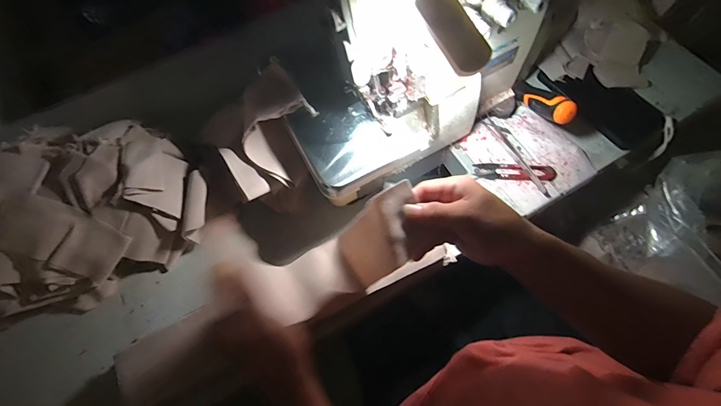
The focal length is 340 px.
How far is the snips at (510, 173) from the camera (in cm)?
45.8
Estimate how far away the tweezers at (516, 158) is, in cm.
46.3
